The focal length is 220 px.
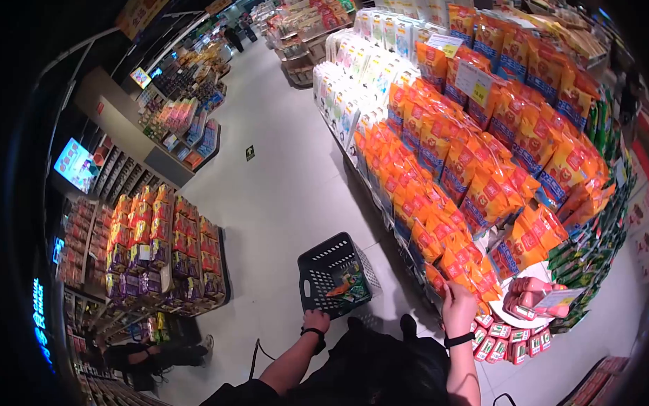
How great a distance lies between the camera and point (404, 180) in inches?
28.72

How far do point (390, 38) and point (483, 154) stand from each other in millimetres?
778

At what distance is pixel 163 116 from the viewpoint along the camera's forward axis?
8.310ft

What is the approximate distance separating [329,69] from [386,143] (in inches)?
29.88

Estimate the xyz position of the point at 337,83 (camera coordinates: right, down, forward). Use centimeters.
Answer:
(6.4, -68.4, 110.4)

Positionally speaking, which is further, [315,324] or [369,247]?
[369,247]

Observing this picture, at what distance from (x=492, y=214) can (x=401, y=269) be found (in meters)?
1.11

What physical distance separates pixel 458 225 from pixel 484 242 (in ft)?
0.41

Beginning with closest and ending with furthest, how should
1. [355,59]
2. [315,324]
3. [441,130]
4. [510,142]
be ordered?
[510,142]
[441,130]
[315,324]
[355,59]

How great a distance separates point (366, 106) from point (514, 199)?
76.9 cm

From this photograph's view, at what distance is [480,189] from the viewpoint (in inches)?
18.84

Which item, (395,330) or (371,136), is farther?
(395,330)

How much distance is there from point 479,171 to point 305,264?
1149 mm

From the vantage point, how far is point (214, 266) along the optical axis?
1897mm

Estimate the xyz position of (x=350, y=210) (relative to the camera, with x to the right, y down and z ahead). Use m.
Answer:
(0.235, 0.068, 1.977)

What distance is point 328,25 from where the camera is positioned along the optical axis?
2360 millimetres

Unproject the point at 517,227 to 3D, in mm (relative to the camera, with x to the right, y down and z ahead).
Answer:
(498, 64, 391)

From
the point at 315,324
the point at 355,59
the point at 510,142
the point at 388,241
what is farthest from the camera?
the point at 388,241

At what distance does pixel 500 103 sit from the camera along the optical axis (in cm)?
39.9

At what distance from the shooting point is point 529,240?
1.148 feet

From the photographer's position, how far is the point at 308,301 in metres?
1.15

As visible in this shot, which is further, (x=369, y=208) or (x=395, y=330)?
(x=369, y=208)

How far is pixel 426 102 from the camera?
2.116 feet
